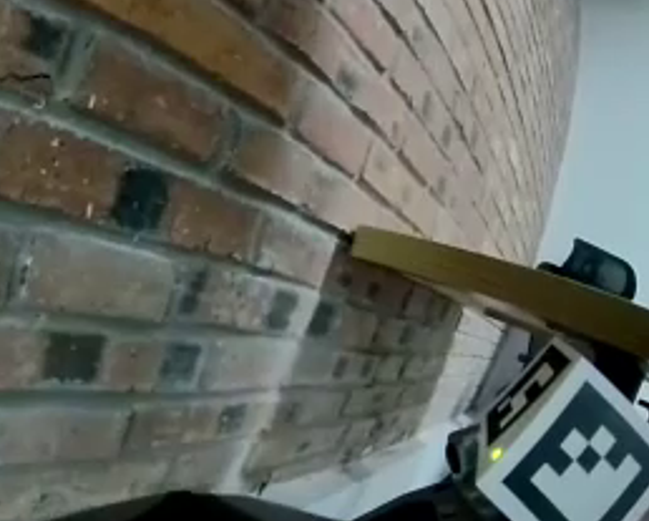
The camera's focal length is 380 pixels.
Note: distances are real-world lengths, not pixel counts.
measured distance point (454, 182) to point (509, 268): 36.1 cm
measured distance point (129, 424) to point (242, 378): 12.4 cm
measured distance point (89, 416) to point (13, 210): 16.1 cm
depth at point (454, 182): 65.4 cm
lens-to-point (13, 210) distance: 15.7 cm
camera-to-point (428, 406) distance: 101.2 cm
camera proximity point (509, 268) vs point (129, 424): Point (129, 424)
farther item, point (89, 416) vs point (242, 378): Point (242, 378)
